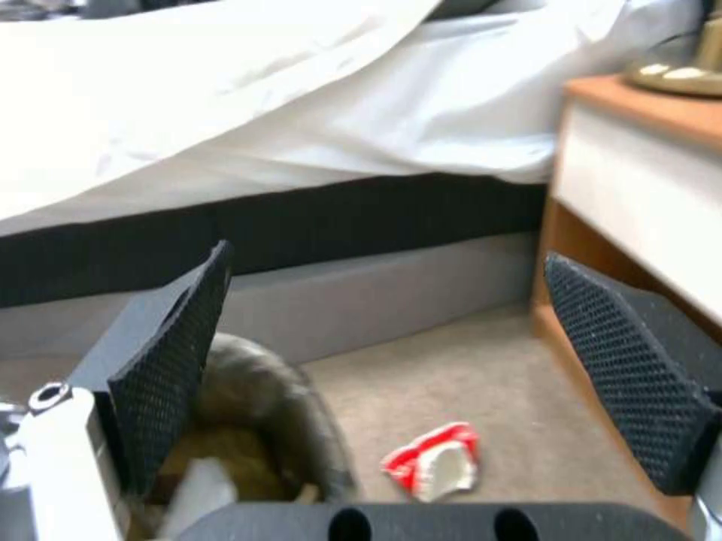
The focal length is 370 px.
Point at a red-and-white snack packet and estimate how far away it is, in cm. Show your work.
Position in the image: (435, 466)
Edge pixels: (397, 482), (477, 448)
Apparent size = sqrt((477 - 397)^2 + (482 - 448)^2) = 87 px
True size ≈ 14.3 cm
Depth = focal length * true size / apparent size = 370 * 14.3 / 87 = 60.8 cm
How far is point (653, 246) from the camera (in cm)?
51.3
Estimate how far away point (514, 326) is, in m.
0.869
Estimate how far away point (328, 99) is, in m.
0.614
